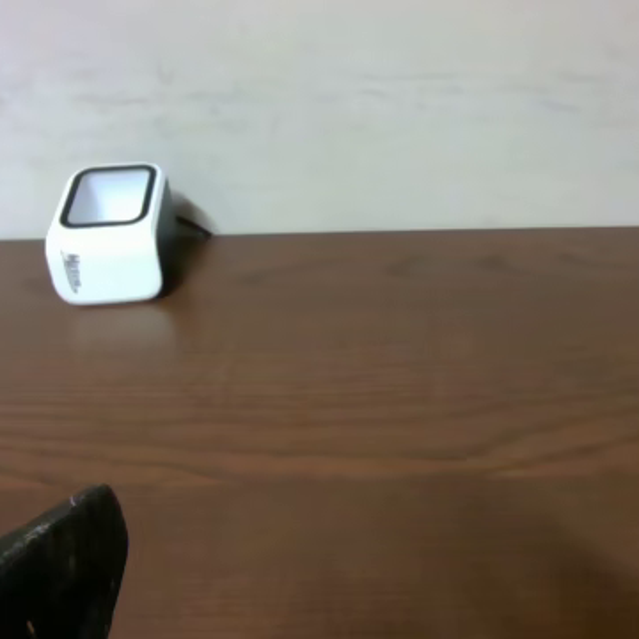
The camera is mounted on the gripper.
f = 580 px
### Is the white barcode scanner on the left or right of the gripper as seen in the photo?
left

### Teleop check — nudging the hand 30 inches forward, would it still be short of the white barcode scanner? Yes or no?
no

